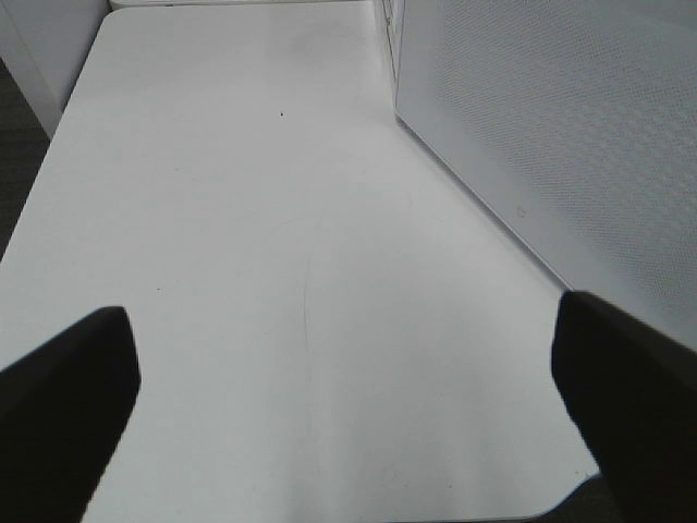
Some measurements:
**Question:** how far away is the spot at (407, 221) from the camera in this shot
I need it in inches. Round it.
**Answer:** The camera is 19 inches from the spot at (407, 221).

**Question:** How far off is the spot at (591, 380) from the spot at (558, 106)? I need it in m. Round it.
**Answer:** They're about 0.28 meters apart.

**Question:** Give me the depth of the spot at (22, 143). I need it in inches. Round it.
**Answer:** I'd say 68 inches.

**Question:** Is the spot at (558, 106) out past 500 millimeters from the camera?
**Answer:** No.

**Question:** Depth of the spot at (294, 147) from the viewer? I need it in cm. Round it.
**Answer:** Close to 54 centimeters.

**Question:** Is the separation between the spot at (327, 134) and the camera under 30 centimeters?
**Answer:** No.

